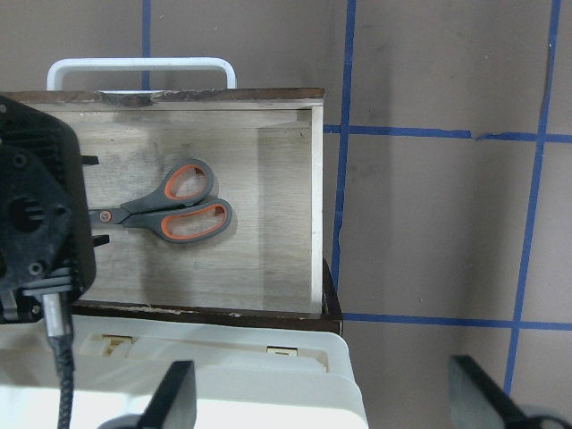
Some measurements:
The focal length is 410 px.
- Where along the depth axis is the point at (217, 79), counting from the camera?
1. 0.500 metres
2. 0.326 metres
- 1
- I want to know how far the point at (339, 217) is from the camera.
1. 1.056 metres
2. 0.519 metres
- 2
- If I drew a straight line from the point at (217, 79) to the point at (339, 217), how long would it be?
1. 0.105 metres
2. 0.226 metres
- 2
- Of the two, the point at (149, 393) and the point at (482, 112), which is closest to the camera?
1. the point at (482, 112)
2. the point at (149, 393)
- 2
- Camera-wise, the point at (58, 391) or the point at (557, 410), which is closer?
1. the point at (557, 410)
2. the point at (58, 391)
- 2
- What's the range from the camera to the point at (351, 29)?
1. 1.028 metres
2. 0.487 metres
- 2
